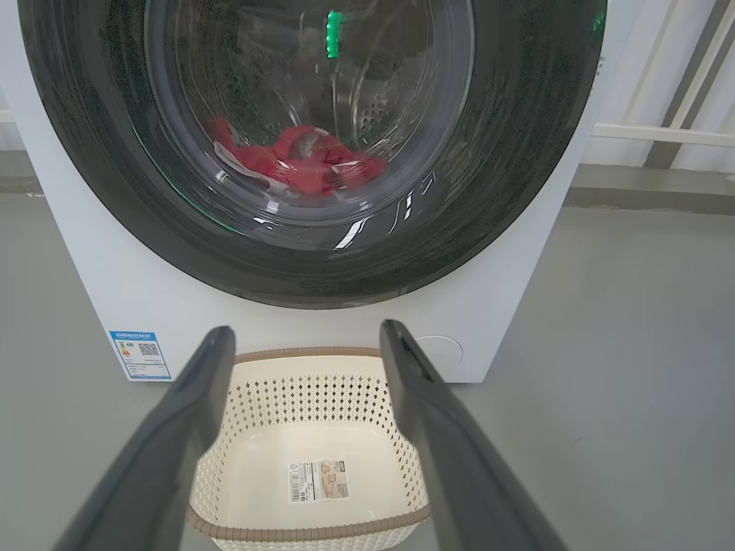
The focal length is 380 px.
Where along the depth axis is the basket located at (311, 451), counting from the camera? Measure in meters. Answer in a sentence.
From the viewpoint of this photo, the basket located at (311, 451) is 0.508 meters away.
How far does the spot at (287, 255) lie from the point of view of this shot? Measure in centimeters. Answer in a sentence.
Seen from the camera, the spot at (287, 255) lies at a depth of 39.9 centimeters.
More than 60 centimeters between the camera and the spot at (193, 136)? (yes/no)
No
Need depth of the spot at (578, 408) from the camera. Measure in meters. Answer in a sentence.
The spot at (578, 408) is at a depth of 0.624 meters.
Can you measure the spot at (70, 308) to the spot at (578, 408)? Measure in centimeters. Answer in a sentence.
The real-world distance between the spot at (70, 308) and the spot at (578, 408) is approximately 91.2 centimeters.
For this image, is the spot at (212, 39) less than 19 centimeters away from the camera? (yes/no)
No
